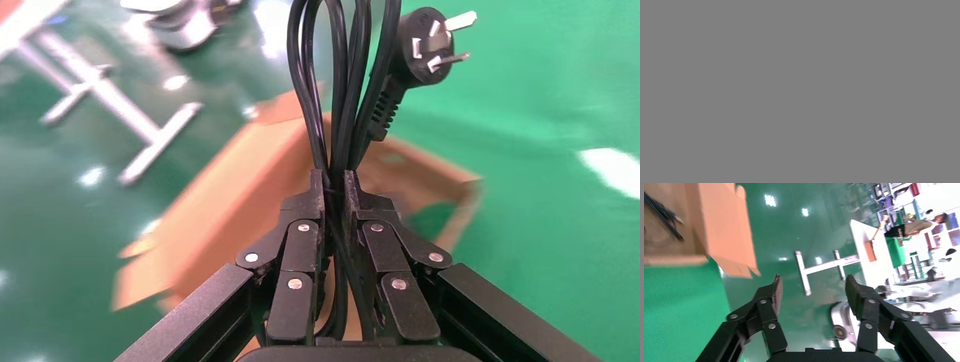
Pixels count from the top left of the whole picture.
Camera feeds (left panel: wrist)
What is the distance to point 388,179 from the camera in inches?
14.55

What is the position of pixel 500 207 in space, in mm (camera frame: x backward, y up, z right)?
(-330, -25, 167)

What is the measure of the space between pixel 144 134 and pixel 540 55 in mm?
1756

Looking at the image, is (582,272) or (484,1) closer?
(582,272)

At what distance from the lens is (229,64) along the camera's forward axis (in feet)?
6.148

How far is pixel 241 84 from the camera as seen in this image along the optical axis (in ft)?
5.788

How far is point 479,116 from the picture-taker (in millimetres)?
380

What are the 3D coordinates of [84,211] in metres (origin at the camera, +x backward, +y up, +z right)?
(-1.575, -0.141, -1.070)

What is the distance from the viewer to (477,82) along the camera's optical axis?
0.401 meters

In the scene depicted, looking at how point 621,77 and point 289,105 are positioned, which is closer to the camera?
point 621,77

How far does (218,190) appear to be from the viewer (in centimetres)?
40.7

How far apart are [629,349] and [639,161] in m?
0.162

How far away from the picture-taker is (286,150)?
0.373m

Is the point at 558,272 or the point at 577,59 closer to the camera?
the point at 558,272

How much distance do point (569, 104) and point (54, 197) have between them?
2.020m

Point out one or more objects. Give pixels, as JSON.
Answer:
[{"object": "power cord", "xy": [338, 86]}, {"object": "pronged plug", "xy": [430, 50]}]

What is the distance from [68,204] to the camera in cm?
162.5

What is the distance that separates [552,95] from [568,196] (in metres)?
0.115
